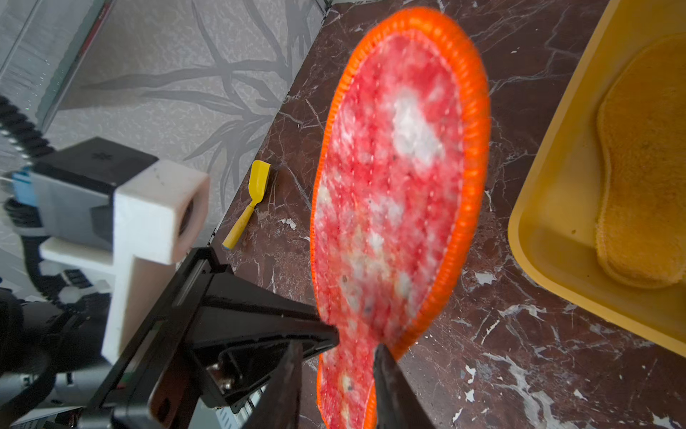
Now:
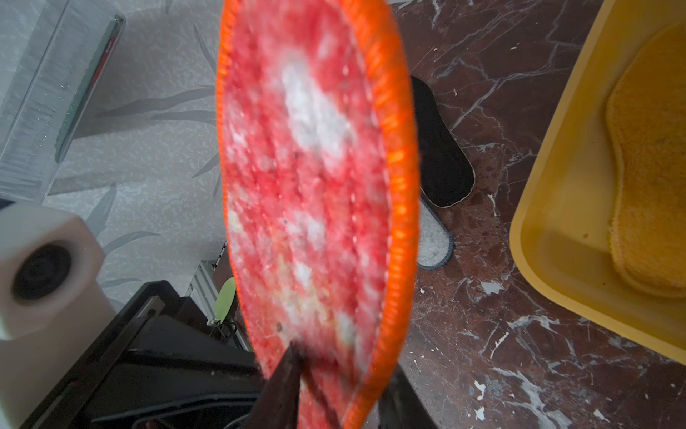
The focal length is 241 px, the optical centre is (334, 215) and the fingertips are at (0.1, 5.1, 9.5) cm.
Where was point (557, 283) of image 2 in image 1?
[548, 272]
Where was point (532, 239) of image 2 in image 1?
[527, 232]
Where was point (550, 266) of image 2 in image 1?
[542, 258]
